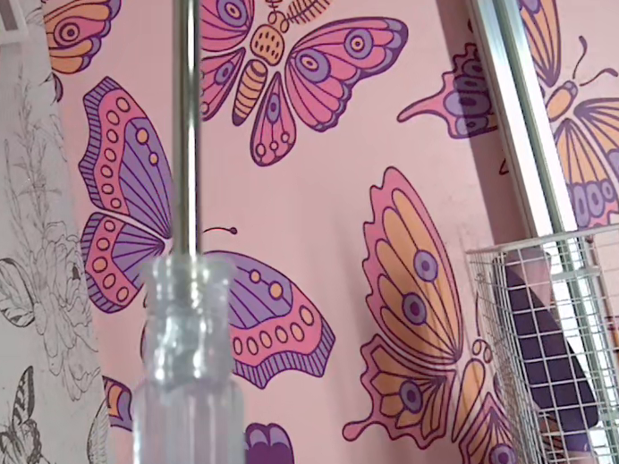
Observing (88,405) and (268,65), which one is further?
(268,65)

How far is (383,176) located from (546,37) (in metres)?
0.170

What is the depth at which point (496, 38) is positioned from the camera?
528 mm

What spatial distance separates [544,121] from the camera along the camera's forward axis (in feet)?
1.705

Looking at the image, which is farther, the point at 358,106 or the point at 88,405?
the point at 358,106

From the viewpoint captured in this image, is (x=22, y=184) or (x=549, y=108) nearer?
(x=22, y=184)

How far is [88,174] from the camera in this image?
0.573 m

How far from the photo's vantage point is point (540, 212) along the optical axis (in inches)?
20.58

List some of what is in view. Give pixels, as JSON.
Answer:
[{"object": "screwdriver", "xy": [188, 399]}]

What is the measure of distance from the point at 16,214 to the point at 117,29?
0.238 meters

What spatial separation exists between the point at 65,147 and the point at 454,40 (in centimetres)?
36.3

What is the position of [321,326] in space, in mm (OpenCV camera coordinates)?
(6, 79, 563)

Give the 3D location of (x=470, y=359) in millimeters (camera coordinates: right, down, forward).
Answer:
(129, 101, 558)

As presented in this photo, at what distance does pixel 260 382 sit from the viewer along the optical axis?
22.16 inches

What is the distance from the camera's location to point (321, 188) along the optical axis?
22.34 inches

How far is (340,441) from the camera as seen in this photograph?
1.832 feet

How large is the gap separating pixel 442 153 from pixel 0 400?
406mm

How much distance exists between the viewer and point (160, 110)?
0.575 metres
